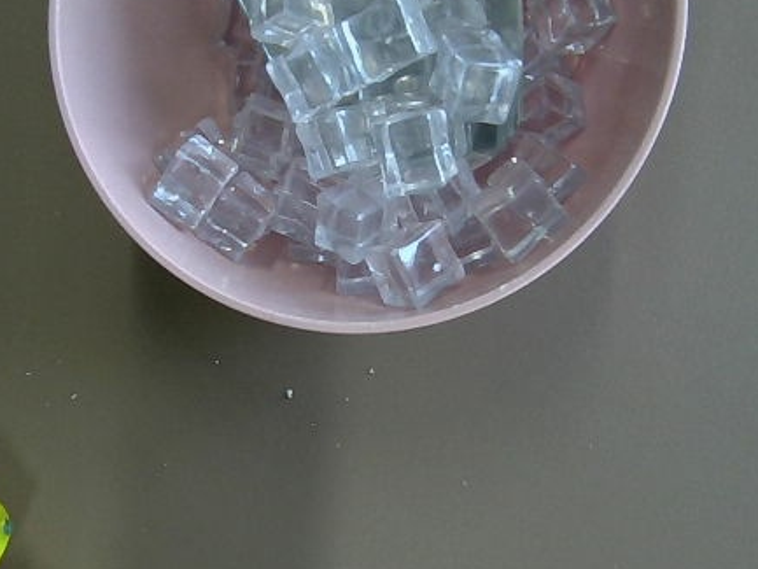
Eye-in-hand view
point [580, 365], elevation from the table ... 0.0 centimeters
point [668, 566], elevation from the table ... 0.0 centimeters
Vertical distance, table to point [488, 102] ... 8.8 centimeters
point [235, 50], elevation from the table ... 2.3 centimeters
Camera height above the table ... 35.1 centimeters
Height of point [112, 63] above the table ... 7.0 centimeters
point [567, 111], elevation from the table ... 4.4 centimeters
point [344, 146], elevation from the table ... 8.4 centimeters
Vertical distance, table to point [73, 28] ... 9.0 centimeters
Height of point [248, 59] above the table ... 2.7 centimeters
